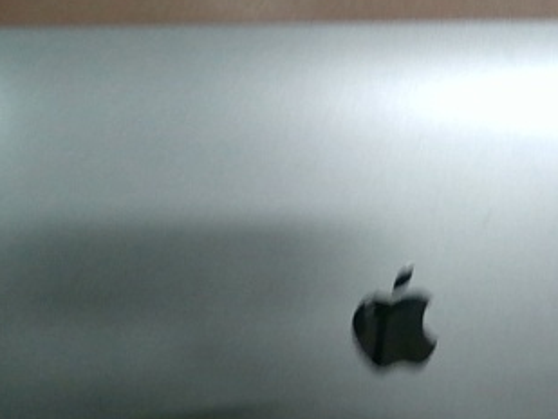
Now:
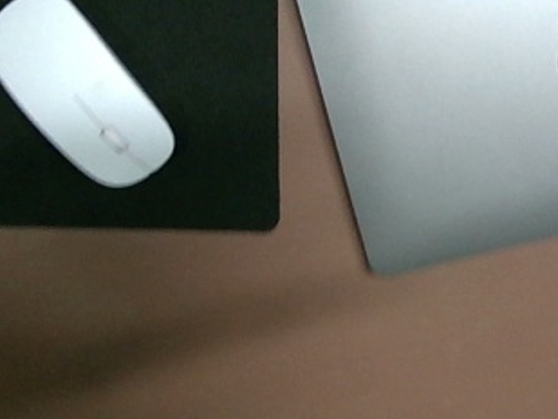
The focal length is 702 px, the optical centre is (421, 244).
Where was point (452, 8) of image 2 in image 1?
[187, 207]
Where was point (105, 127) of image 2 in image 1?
out of view
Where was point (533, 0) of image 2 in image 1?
[324, 218]
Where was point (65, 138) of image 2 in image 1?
out of view
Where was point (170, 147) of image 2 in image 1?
out of view
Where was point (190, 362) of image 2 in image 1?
out of view
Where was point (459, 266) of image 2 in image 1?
out of view
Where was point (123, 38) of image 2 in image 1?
out of view
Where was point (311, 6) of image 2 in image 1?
out of view
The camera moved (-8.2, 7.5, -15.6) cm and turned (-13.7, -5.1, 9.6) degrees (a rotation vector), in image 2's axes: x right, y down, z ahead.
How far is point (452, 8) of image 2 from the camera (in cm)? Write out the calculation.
In image 1: (187, 207)
Lens distortion: small
Without the rotation = (187, 207) rotated by (13.7, 5.1, -9.6) degrees = (231, 73)
Parallax in x = 231 - 452 = -221 px
Pixels from centre = 231 - 421 = -190 px
Depth = (focal length * move right - pixels from centre * move ahead) / parallax = (702 * (-8.2) - (-190) * (-15.6)) / (-221) = (-5756.4 - 2964) / (-221) = -8720.4 / (-221) = 39.5 cm
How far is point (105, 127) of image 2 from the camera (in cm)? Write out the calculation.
In image 1: out of view, so can't triangulate
Depth ≈ 38.2 cm
